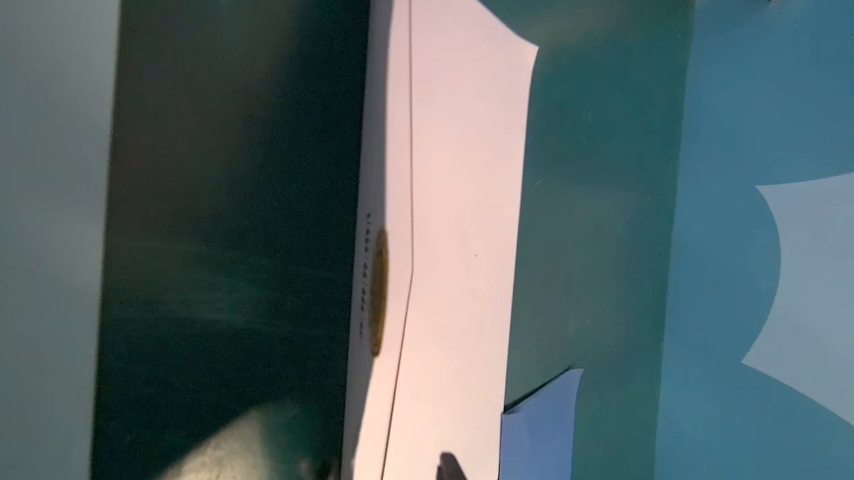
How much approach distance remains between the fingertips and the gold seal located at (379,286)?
around 4.8 cm
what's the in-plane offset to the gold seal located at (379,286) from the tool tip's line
left by 0.4 cm and up by 1.9 cm
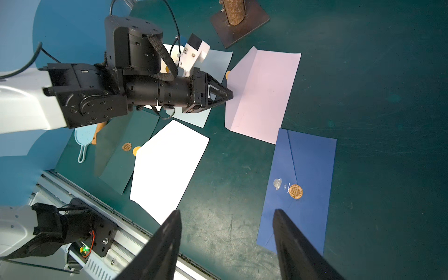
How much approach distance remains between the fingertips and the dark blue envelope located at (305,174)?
around 18.3 cm
